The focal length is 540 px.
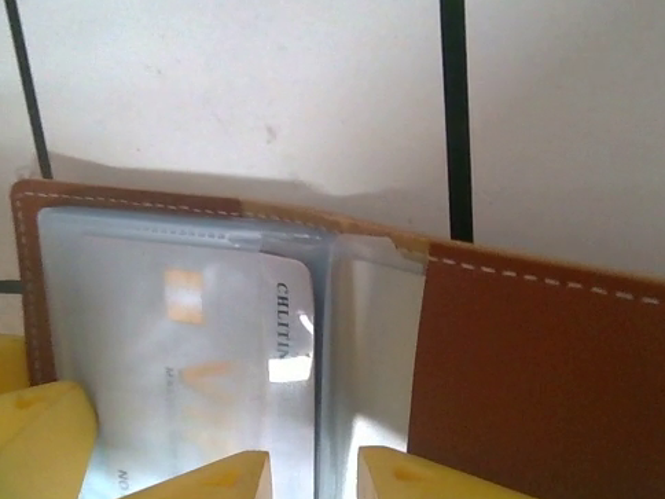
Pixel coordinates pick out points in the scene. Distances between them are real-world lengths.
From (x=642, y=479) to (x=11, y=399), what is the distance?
4.43 inches

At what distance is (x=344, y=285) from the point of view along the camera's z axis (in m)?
0.089

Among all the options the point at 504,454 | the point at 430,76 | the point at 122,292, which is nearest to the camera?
the point at 504,454

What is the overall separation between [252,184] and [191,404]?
49 millimetres

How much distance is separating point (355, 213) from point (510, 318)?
0.041 meters

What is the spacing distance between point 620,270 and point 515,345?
31 millimetres

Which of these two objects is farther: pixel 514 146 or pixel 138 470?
pixel 138 470

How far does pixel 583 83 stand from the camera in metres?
0.086

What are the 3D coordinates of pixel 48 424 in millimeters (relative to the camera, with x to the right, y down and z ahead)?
(-58, 36, 106)

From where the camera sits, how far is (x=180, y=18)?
10.9 cm

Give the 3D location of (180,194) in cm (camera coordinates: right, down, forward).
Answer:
(-3.3, -1.2, 11.8)

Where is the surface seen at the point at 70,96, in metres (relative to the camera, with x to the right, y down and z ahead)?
(-0.061, -0.035, 0.124)

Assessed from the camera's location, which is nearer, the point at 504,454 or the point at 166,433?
the point at 504,454

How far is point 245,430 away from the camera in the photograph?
0.364 ft

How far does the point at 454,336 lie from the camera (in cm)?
7.6

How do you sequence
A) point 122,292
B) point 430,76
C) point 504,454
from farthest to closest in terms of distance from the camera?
point 122,292
point 430,76
point 504,454

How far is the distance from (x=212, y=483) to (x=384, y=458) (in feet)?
0.086

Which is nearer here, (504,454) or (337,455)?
(504,454)

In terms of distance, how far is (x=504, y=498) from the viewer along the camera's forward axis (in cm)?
7.0

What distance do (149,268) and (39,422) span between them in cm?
3.8

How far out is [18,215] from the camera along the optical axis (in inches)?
5.06

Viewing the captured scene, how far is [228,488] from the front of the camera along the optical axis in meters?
0.073

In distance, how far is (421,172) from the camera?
9.8 centimetres
